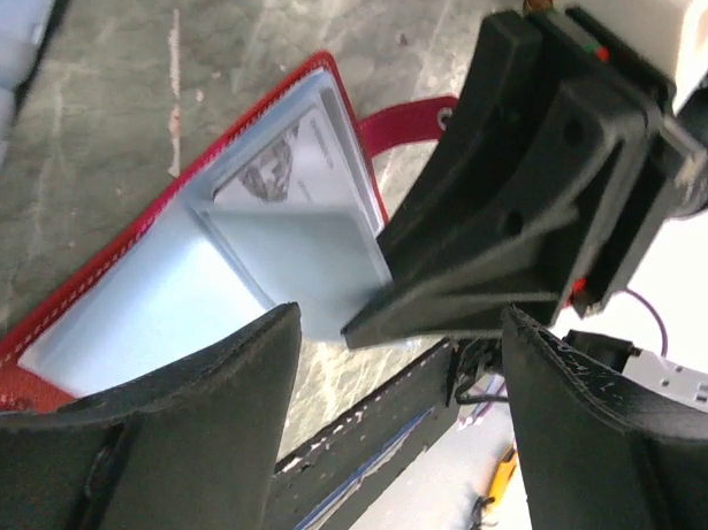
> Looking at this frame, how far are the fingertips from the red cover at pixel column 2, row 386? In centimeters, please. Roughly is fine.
11 centimeters.
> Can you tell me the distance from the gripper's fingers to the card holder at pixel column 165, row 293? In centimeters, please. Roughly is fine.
8 centimeters.
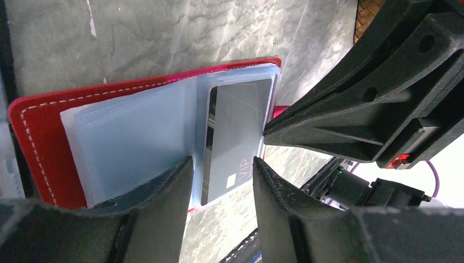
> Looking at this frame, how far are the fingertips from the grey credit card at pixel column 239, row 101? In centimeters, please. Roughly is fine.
4 centimeters.
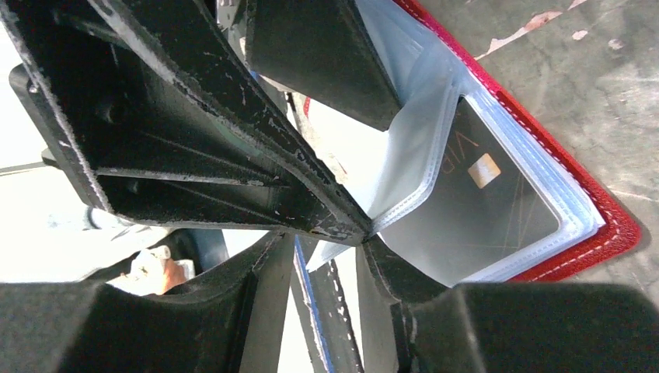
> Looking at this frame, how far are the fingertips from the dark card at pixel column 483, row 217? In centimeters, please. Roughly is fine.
7 centimeters.
